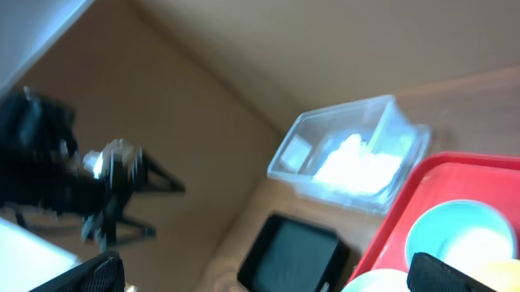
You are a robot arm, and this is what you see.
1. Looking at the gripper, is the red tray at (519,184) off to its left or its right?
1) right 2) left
1
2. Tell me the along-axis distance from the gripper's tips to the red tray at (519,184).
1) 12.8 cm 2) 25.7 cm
2
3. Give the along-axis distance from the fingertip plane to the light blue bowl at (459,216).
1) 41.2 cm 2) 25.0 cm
2
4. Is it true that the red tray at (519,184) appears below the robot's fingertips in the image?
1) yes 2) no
2
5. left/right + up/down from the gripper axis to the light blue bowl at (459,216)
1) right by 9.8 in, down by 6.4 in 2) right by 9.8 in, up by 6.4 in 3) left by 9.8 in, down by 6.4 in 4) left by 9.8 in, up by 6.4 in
1
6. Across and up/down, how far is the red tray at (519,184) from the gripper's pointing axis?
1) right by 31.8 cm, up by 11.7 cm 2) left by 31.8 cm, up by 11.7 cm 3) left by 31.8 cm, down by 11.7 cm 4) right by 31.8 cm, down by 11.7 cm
4
